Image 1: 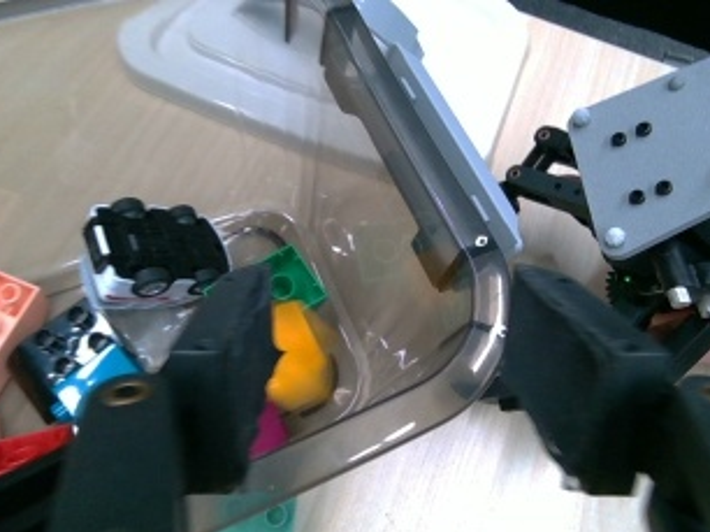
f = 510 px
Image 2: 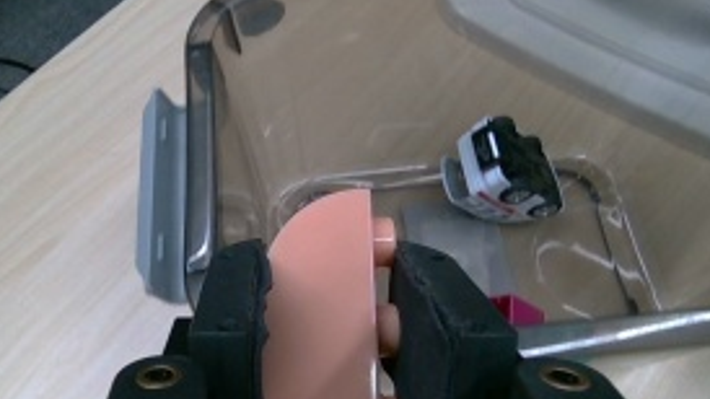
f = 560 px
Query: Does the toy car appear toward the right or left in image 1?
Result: left
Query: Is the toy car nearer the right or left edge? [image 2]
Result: right
